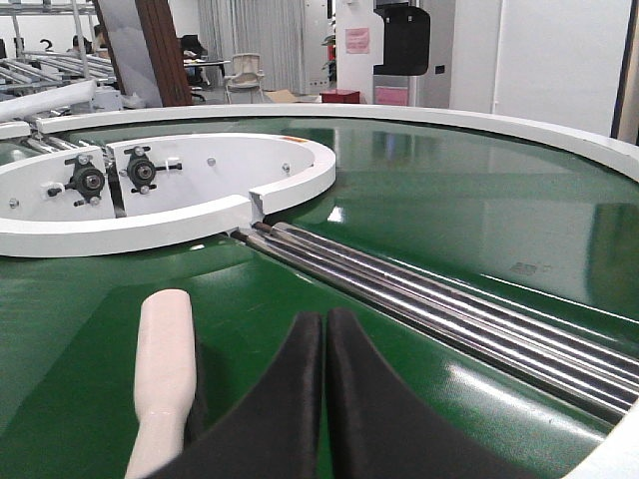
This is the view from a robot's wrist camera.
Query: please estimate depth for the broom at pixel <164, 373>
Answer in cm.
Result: 30.4cm.
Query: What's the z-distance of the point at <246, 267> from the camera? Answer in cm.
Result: 57.2cm.
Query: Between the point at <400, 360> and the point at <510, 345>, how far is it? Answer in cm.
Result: 9.6cm.
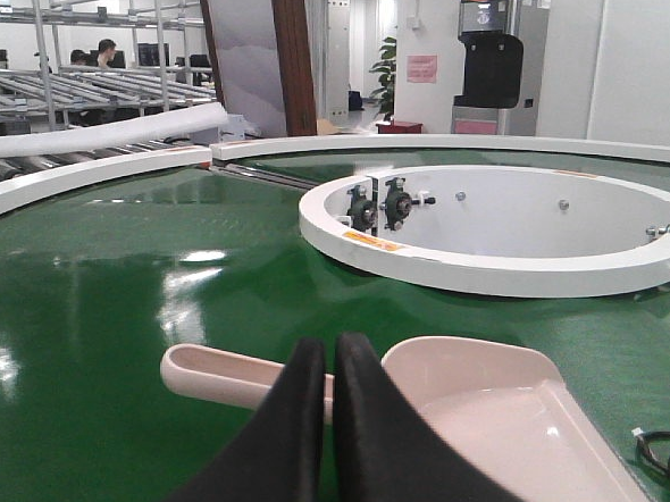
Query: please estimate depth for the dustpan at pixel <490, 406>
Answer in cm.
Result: 42.6cm.
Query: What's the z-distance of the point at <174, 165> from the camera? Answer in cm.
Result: 132.4cm.
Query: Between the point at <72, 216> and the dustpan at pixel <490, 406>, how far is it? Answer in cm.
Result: 75.7cm.
